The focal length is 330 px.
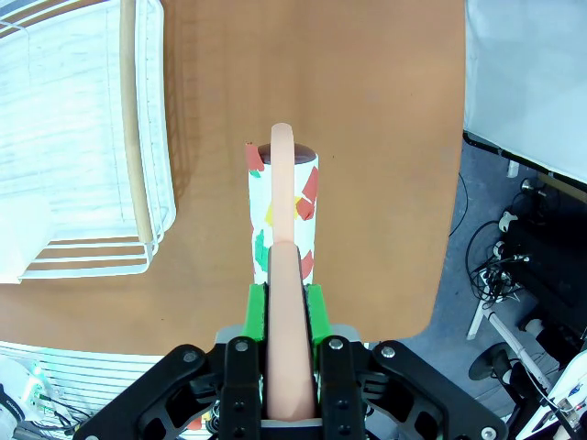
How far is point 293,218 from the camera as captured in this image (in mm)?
175

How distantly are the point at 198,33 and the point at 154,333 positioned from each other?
45.4cm

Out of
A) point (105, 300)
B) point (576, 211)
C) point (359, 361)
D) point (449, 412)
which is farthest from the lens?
point (576, 211)

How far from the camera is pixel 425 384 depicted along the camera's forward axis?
0.090m

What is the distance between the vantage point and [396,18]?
1.163 feet

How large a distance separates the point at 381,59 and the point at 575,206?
1.416m

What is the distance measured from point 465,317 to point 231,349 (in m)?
1.589

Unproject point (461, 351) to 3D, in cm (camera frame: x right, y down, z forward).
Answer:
(86.1, 64.5, 148.8)

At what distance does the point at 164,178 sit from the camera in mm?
406

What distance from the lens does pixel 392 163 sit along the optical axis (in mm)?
426

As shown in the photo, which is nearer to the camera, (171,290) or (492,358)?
(171,290)

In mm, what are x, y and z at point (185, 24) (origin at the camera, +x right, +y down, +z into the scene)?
(-131, -244, 338)

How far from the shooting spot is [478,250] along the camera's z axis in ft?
4.161

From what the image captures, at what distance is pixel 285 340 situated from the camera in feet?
0.375

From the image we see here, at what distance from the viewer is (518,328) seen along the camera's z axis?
1463 mm

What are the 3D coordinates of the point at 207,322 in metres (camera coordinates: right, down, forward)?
(-0.136, 0.151, 0.500)

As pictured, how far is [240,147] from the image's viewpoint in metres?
0.404

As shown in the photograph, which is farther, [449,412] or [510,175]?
[510,175]

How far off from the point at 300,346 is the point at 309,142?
0.330 meters

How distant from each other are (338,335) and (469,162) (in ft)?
4.025

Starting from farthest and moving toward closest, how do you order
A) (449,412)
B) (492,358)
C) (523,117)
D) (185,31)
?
(492,358), (523,117), (185,31), (449,412)

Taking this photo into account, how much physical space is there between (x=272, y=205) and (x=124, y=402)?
122 millimetres
